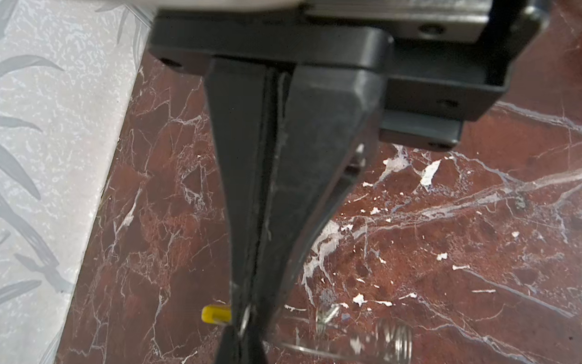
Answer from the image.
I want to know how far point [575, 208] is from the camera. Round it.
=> 0.28 meters
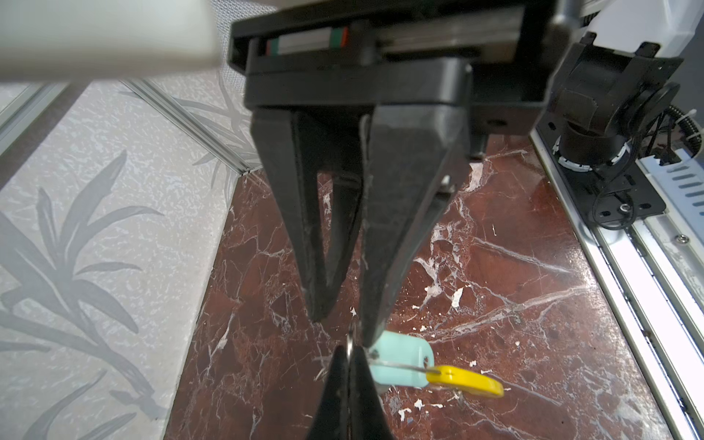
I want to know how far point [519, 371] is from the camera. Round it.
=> 0.28 meters
